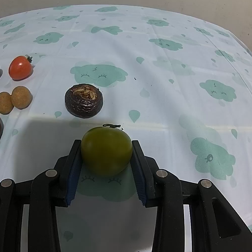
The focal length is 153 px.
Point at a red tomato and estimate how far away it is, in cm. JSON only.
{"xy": [20, 67], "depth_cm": 17.3}
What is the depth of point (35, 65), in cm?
20.8
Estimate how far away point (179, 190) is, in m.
0.06
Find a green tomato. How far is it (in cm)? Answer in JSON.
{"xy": [106, 150], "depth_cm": 9.7}
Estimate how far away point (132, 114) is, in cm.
15.2
